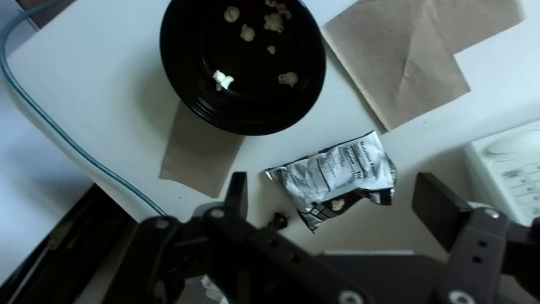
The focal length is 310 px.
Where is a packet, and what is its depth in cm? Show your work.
Location: (337, 171)
Endpoints: (292, 200), (393, 163)
Apparent span = sqrt((393 - 292)^2 + (200 - 163)^2) = 108 px
Real span ≈ 15.0 cm
Depth = focal length * real span / apparent span = 310 * 15.0 / 108 = 43.1 cm
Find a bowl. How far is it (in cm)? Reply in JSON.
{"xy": [249, 63], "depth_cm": 38.6}
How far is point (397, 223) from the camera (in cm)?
52.0
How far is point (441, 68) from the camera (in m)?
0.357
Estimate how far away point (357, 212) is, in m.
0.518
